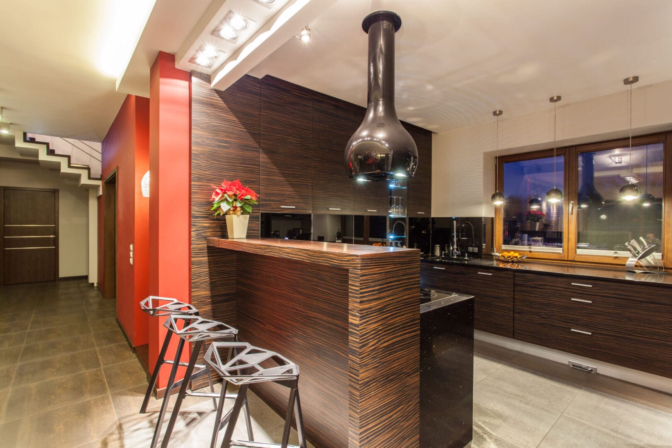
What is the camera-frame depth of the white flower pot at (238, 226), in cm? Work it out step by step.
Edges: (225, 216), (249, 216)
Real span across the view ~ 19.3 cm
Span in pixels = 249 - 225 = 24 px
Focal length ~ 310 px
Distance from the camera = focal length * real span / span in pixels = 310 * 19.3 / 24 = 249.3 cm
